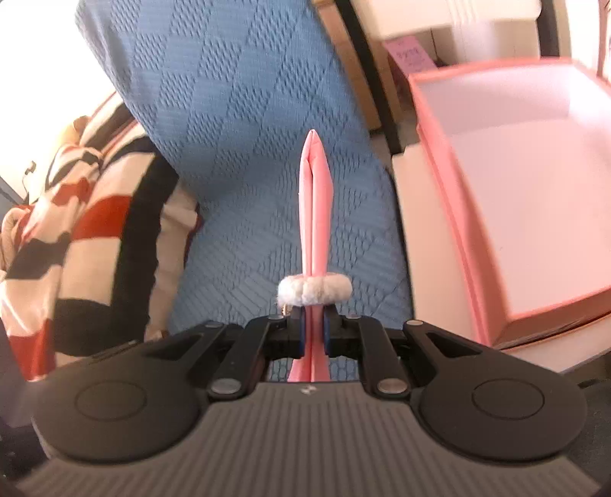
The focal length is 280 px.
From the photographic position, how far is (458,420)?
4.3 cm

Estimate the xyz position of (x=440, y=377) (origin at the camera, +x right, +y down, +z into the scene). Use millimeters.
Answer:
(30, 31, 57)

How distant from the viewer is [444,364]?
0.204 ft

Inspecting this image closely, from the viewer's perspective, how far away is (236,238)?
1.457 feet

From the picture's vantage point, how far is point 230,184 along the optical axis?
1.603ft

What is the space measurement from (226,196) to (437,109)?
0.38m

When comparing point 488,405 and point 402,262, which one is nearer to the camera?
point 488,405

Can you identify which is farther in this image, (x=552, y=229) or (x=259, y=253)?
(x=259, y=253)

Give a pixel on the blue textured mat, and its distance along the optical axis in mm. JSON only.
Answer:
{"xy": [248, 115], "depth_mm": 384}

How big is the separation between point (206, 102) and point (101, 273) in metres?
0.30

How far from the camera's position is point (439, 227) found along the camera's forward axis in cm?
30.7

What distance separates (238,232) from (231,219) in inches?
1.66

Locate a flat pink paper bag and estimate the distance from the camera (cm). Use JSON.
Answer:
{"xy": [313, 214], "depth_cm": 13.0}

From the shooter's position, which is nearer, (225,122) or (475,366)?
(475,366)

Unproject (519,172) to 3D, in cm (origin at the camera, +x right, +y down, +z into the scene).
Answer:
(27.8, -9.7, 30.0)

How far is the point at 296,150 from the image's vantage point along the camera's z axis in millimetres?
421

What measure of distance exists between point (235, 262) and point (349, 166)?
22.5cm

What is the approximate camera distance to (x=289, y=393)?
56 millimetres

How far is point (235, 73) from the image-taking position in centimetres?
33.1

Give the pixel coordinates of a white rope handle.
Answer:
(313,291)

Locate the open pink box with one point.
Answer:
(447, 180)
